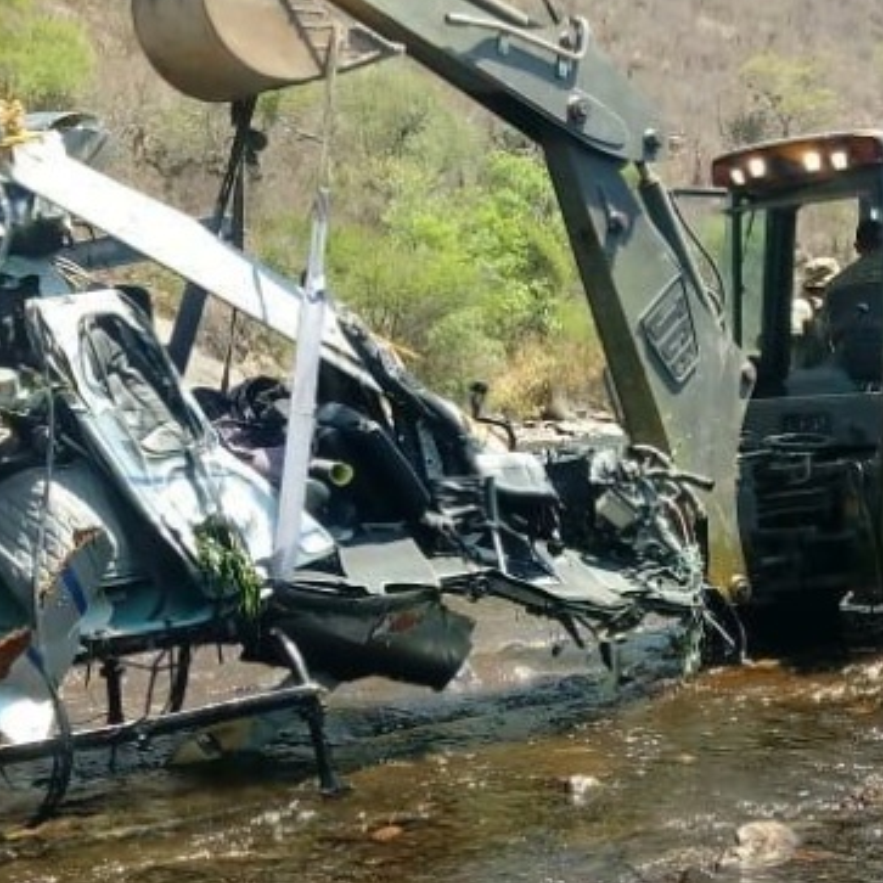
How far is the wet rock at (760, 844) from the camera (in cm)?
615.6
